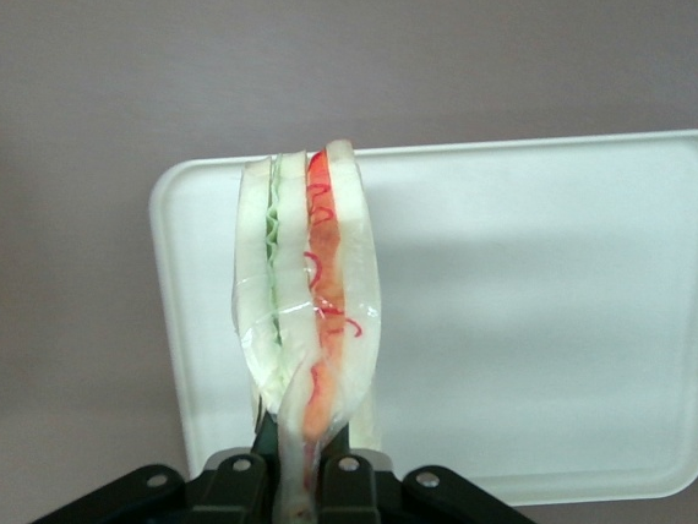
How far is pixel x=650, y=25 from where the picture was taken? Measure in centimeters. Return JSON. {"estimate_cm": 29.6}
Is pixel x=632, y=343 in excess of 10 centimeters from the lens? Return JSON. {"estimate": true}
Please tell me the depth of pixel x=562, y=411 as seen from the camera. Measure in centimeters. Return JSON. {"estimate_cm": 34.6}
Is pixel x=465, y=465 farther from the camera than pixel x=158, y=495, or is it the other way around? Return JSON. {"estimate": "pixel x=465, y=465"}
I'd like the distance from the camera to pixel x=539, y=60. Measure in centimeters. Return JSON. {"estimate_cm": 30.0}
Along the viewing direction, how far away is pixel x=127, y=289? Measure in centimeters. Return JSON. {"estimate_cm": 32.9}
